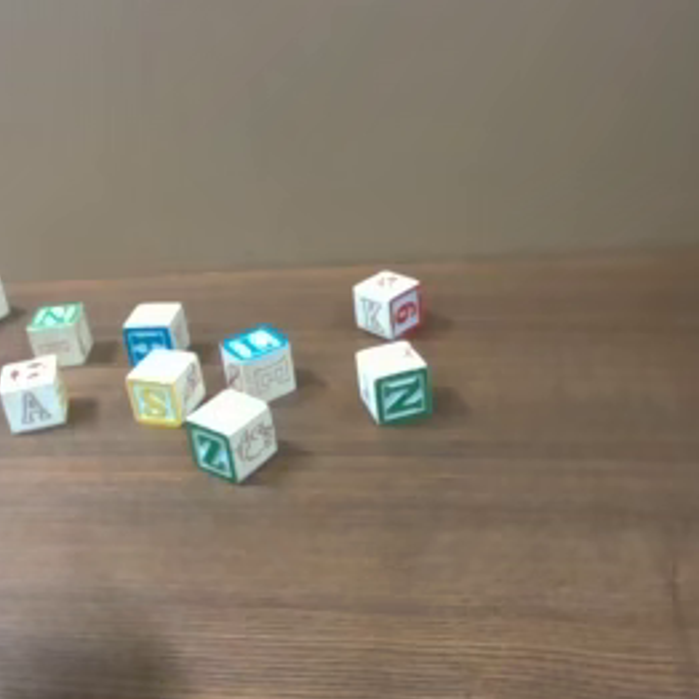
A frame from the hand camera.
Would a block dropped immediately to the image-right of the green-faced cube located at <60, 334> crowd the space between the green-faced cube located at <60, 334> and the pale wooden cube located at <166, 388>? yes
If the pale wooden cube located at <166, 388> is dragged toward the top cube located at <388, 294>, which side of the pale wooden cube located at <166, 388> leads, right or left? right
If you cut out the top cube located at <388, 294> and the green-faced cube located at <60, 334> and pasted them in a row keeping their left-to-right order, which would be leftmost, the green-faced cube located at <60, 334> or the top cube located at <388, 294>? the green-faced cube
